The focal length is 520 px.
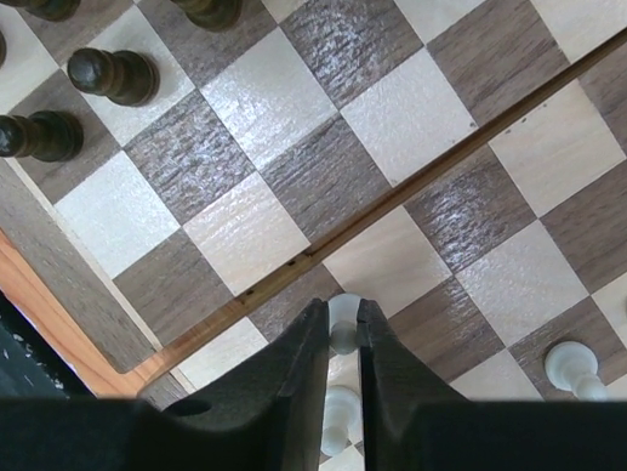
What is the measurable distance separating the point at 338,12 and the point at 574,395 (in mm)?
133

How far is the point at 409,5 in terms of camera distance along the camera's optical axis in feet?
0.476

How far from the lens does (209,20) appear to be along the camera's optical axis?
0.482 feet

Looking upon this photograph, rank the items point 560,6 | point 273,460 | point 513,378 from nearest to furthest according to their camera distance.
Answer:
point 273,460, point 560,6, point 513,378

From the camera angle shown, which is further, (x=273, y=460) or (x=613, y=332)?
(x=613, y=332)

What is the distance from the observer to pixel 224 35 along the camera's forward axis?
15.5cm

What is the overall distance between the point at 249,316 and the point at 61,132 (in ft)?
0.255

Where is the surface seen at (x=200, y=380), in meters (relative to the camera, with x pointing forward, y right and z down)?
(0.177, -0.037, 0.048)

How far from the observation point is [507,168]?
5.86 inches

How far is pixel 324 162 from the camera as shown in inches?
6.20

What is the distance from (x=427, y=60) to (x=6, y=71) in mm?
128

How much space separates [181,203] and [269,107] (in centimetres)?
4.1

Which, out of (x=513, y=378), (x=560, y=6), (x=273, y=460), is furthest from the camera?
(x=513, y=378)

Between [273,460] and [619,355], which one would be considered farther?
[619,355]

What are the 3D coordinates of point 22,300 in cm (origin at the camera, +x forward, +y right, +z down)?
(21.2, -11.2, 2.5)

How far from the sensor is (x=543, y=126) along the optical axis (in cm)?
14.5

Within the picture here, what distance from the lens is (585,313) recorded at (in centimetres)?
15.4

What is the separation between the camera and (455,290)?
0.520 ft

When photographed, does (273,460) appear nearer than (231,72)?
Yes

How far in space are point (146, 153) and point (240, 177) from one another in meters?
0.030

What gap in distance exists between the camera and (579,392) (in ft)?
0.482

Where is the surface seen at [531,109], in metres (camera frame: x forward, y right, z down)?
(0.145, 0.063, -0.036)

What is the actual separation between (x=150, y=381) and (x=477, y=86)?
143 mm
